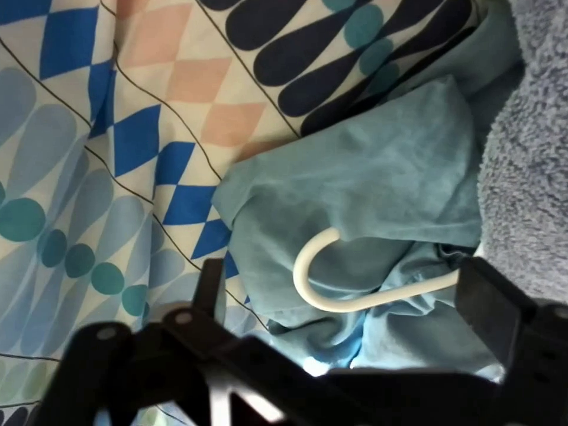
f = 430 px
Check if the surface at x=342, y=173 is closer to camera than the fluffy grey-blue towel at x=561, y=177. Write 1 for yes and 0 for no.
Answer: 0
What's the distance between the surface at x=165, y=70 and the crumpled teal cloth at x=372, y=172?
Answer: 10.3 cm or so.
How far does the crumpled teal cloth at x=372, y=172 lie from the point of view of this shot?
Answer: I'd say 20.5 cm.
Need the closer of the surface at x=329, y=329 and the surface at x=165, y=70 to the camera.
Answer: I'd say the surface at x=165, y=70.
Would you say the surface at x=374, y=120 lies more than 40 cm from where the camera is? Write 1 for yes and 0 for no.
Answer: 0
